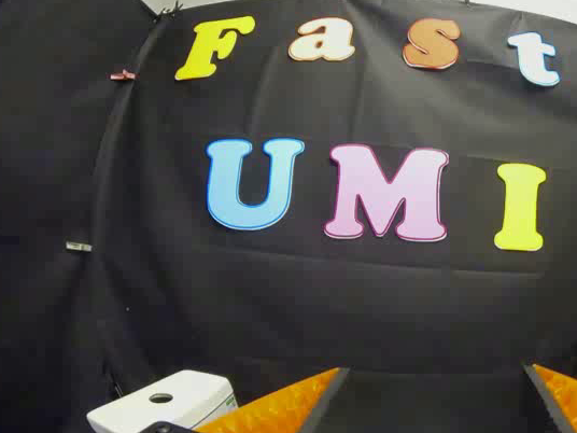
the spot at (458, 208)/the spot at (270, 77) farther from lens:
The spot at (270, 77)
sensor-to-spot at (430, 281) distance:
36 in
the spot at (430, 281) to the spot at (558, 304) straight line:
17 in
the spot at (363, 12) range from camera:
42 in
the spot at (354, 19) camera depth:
42 in
